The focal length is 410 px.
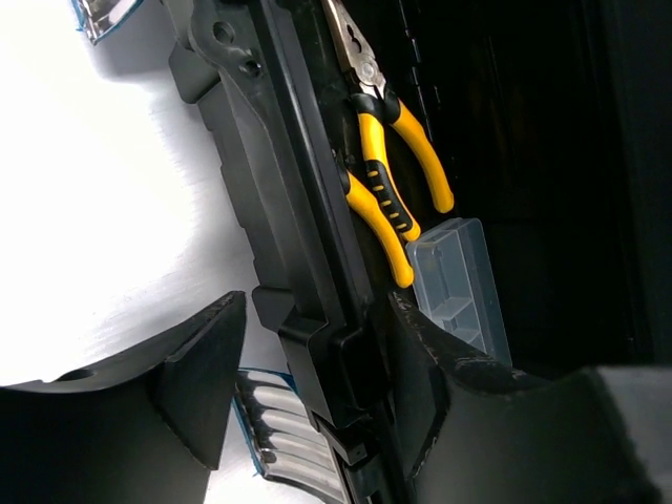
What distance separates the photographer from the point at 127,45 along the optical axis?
0.203 meters

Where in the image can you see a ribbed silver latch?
(284,431)

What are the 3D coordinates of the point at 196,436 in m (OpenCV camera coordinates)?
(-0.030, 0.041, 0.094)

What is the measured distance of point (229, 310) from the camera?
0.406ft

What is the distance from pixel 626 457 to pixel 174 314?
21.8 centimetres

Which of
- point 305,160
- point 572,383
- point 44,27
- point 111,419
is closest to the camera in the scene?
point 572,383

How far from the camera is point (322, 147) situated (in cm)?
13.0

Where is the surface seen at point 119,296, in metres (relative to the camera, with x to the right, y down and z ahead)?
(-0.107, 0.021, 0.209)

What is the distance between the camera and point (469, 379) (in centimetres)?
7.1

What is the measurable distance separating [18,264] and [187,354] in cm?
15.3

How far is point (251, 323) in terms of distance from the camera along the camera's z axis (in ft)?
0.784

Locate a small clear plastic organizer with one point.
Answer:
(462, 284)

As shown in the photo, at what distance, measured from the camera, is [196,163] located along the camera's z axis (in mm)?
221

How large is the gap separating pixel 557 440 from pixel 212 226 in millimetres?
208

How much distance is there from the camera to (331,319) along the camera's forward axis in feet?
0.440

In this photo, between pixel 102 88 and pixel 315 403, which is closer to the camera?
pixel 315 403

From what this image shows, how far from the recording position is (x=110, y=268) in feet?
0.679

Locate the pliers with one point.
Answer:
[383,179]

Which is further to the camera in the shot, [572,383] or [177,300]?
[177,300]
